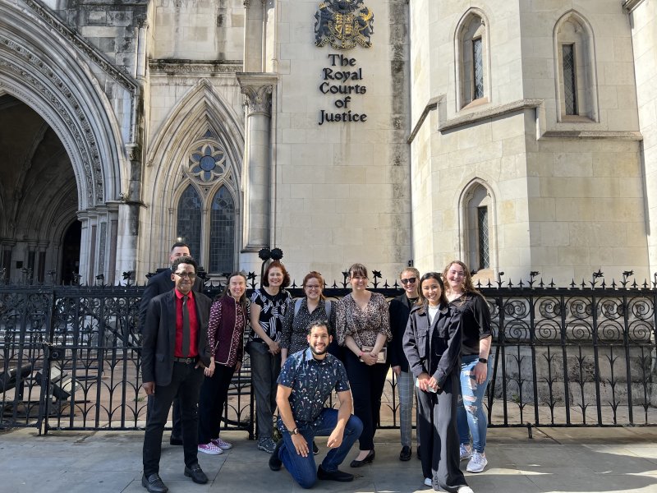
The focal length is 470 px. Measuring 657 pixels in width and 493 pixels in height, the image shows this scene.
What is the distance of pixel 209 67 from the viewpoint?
45.5 feet

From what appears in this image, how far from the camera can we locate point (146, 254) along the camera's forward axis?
44.5 ft

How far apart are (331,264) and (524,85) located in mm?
5231

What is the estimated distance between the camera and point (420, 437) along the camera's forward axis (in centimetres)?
390

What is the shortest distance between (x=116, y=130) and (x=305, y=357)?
1205 cm

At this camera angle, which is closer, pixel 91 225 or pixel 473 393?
pixel 473 393

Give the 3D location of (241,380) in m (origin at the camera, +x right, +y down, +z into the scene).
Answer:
(-1.11, 1.72, 6.01)

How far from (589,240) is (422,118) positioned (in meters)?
3.85

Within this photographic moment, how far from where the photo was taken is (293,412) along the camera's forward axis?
3.80m

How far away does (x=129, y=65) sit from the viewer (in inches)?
537

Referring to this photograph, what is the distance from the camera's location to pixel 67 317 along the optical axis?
570 centimetres

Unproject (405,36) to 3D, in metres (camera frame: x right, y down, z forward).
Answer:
(1.84, -5.02, 11.20)

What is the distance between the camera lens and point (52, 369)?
8.09m

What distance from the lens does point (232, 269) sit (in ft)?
46.4

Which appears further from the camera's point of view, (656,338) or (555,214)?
(555,214)

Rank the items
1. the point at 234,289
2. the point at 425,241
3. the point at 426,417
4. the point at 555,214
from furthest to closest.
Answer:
the point at 425,241 → the point at 555,214 → the point at 234,289 → the point at 426,417

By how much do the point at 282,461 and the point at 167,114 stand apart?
40.3 ft

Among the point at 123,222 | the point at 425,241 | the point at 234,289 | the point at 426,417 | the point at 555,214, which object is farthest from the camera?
the point at 123,222

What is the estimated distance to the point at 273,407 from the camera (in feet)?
16.0

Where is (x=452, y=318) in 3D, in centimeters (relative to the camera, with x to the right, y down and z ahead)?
(101, 58, 380)

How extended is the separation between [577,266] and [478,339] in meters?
3.84

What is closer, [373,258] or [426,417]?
[426,417]

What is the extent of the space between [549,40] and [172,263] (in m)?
6.82
